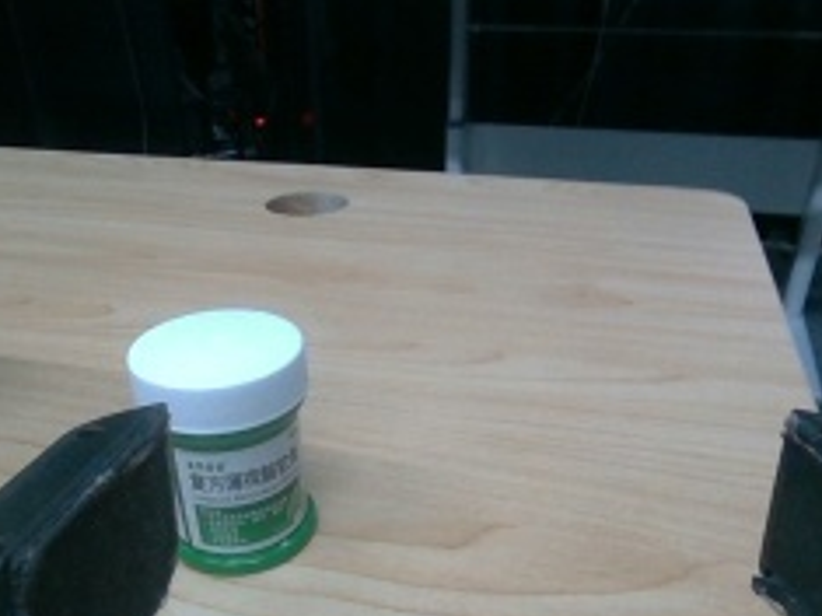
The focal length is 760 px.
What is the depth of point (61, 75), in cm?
184.2
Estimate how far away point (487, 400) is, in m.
0.260
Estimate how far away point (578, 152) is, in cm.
161.3
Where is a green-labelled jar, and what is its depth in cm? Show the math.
Location: (218, 362)
Endpoints: (208, 314), (258, 568)
Size in pixels = sqrt((258 - 208)**2 + (568 - 314)**2) = 259 px
Real size ~ 6.3 cm
Depth = focal length * real size / size in pixels = 760 * 6.3 / 259 = 18.5 cm
